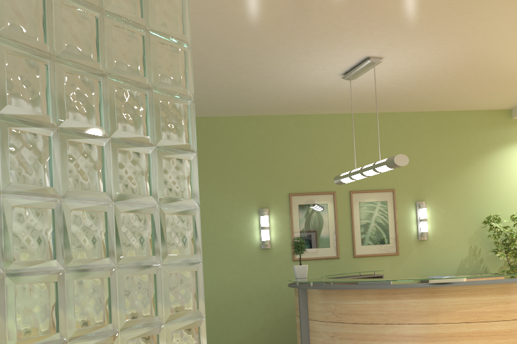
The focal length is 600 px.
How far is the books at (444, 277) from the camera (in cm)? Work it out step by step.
Opposite edges: (430, 277), (455, 277)
Physical size ≈ 22.6 cm
Apparent size = 455 − 430 = 25 px
Depth = focal length × physical size / apparent size = 600 × 22.6 / 25 = 542.4 cm
